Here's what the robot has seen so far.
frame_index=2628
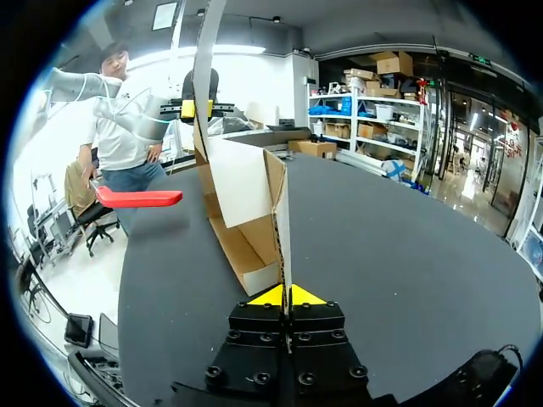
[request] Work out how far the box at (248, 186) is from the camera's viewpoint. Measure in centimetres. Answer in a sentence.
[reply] The camera is 11.7 centimeters from the box at (248, 186).
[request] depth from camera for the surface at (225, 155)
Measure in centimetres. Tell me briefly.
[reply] 11.1 centimeters or so.
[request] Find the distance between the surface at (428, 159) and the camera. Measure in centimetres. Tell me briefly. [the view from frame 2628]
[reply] 187.4 centimeters, roughly.
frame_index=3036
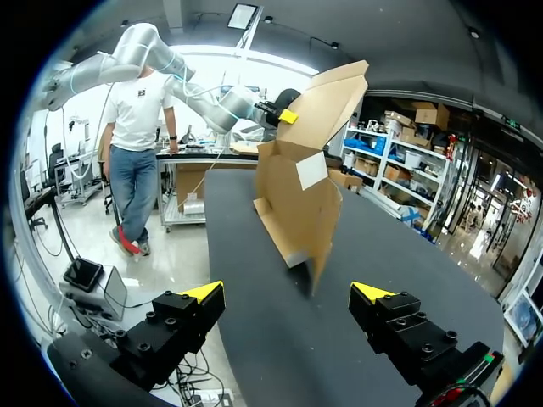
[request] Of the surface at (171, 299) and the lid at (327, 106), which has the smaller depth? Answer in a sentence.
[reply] The nearer one is the surface at (171, 299).
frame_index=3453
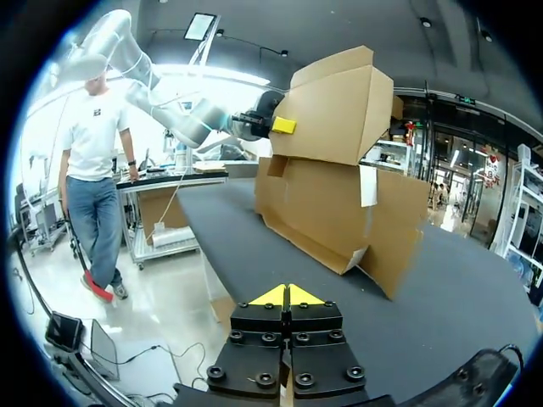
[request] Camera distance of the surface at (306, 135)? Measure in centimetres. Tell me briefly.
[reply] Approximately 24.8 centimeters.
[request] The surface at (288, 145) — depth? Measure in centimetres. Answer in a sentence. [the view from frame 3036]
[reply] It's about 30.4 centimeters away.
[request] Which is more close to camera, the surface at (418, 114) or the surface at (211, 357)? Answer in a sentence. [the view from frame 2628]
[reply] The surface at (211, 357) is in front.
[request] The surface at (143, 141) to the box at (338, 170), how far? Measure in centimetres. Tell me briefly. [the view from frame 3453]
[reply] roughly 305.7 centimeters
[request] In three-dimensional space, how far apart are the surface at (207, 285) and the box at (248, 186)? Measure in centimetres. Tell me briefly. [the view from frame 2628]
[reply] Around 13.5 centimeters.
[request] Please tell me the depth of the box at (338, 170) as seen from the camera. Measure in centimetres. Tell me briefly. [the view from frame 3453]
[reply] 24.2 centimeters from the camera.
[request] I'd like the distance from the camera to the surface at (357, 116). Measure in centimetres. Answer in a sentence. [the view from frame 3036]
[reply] It's about 337.0 centimeters away.
